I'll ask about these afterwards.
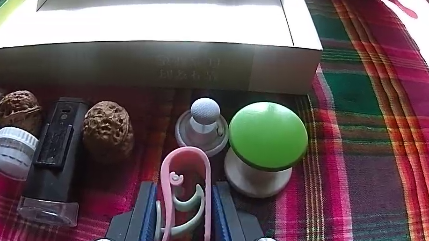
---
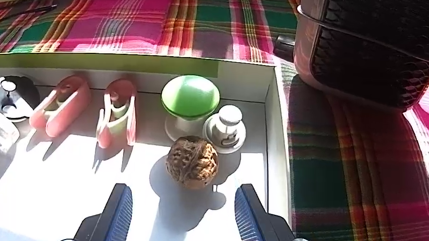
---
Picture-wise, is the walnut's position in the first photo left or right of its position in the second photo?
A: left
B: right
A
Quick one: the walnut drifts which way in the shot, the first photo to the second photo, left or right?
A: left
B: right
B
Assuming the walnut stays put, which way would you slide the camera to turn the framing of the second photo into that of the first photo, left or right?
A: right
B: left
A
